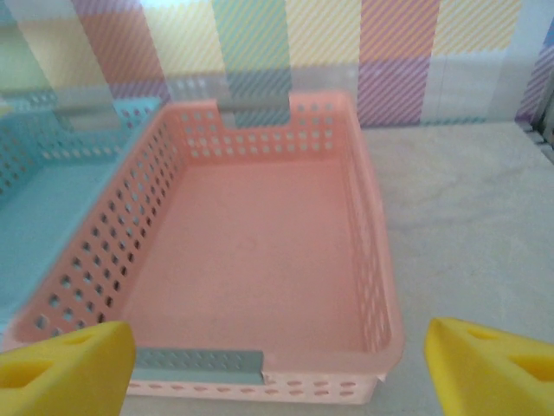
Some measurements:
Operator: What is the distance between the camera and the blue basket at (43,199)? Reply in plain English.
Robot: The blue basket at (43,199) sits about 0.409 metres away.
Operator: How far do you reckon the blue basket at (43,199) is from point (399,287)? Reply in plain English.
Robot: About 0.411 metres apart.
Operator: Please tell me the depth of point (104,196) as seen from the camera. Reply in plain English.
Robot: I'd estimate 0.269 metres.
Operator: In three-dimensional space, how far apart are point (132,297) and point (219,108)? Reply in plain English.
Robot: Close to 0.215 metres.
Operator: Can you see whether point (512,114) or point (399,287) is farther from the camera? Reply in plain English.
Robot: My answer is point (512,114).
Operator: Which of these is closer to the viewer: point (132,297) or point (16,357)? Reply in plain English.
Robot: Point (16,357), it seems.
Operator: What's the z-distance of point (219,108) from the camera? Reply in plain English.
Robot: 0.378 metres, roughly.
